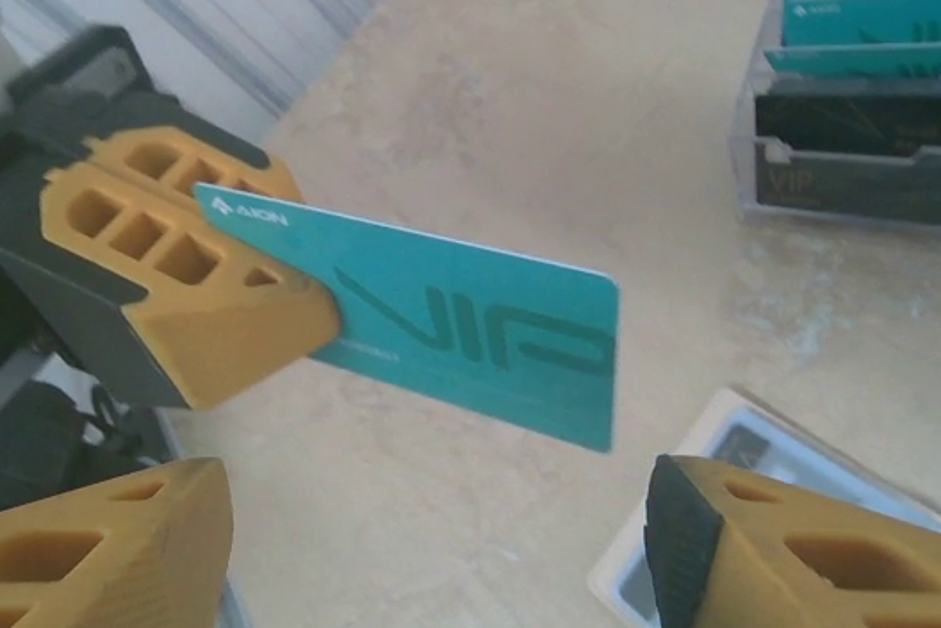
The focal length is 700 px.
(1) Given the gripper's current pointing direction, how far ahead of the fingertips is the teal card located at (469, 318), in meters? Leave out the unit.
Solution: 0.041
